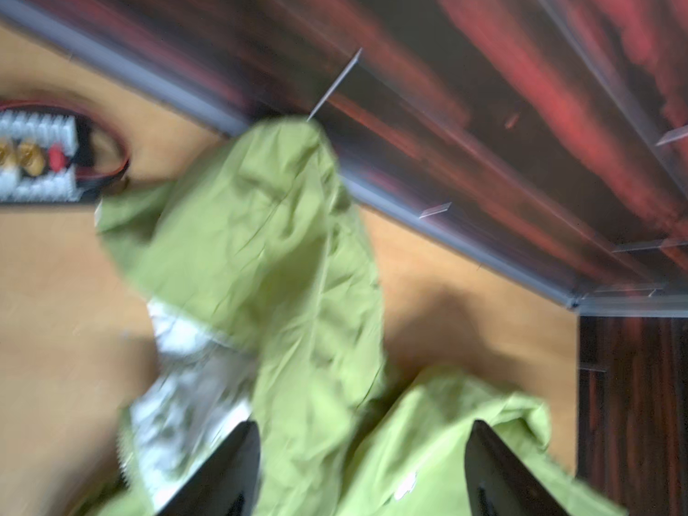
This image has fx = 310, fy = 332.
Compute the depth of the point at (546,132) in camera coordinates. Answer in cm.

26

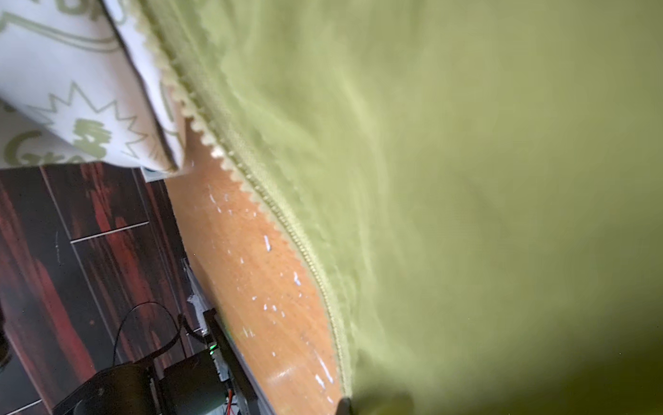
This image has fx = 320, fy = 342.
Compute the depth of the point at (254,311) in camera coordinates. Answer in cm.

22

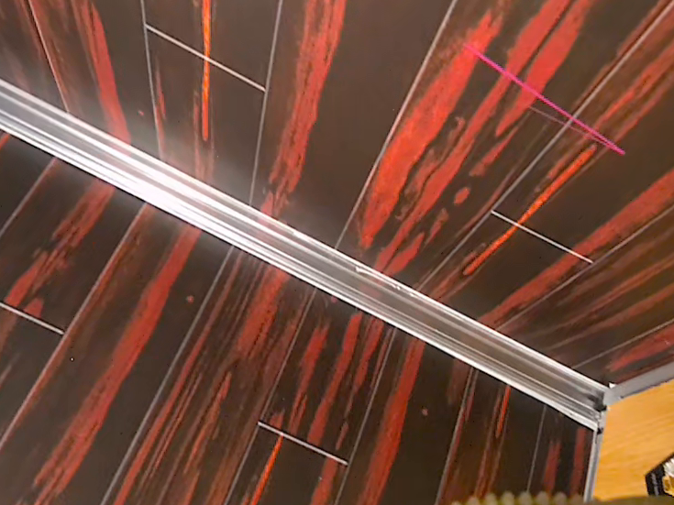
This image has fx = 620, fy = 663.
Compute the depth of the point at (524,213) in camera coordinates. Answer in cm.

55

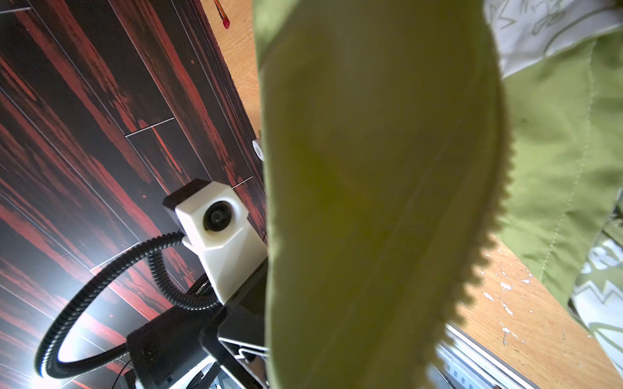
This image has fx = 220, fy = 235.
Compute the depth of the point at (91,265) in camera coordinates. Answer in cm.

53

